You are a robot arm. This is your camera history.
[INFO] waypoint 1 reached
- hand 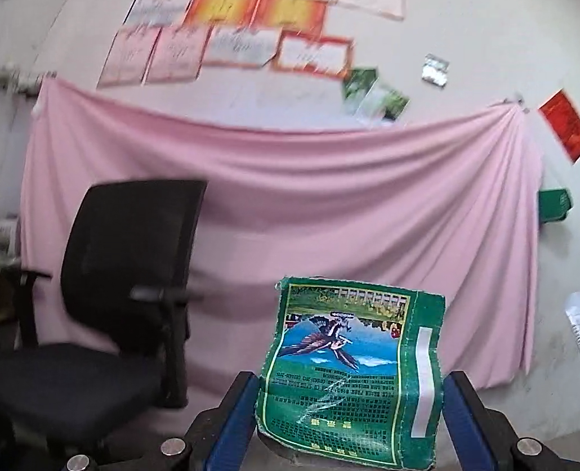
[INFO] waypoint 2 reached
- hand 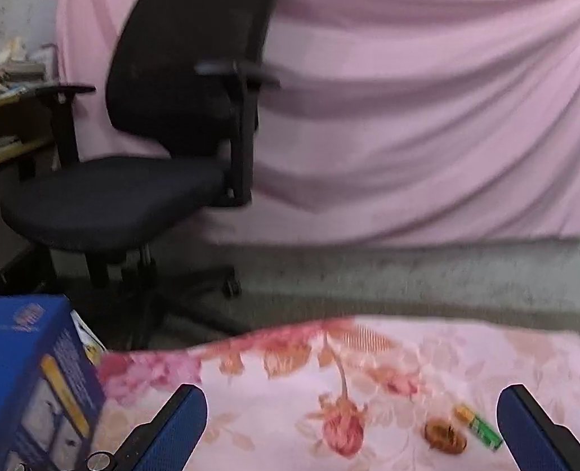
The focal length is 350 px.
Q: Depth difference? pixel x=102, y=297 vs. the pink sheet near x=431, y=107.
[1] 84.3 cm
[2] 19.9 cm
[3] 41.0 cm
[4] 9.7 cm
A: [2]
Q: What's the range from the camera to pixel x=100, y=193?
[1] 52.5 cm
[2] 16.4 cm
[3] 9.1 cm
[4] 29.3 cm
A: [1]
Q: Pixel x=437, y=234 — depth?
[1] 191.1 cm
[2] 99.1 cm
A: [2]
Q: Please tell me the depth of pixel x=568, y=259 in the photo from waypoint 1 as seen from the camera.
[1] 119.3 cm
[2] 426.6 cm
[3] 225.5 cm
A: [1]
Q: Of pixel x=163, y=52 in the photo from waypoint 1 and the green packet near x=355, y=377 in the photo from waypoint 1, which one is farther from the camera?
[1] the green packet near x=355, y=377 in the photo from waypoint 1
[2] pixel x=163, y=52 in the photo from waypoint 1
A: [2]
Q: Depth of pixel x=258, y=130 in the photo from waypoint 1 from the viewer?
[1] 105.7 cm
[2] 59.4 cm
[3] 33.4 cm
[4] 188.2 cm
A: [1]
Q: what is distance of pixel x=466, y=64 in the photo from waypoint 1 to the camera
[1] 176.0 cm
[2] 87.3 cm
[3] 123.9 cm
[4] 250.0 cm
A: [3]
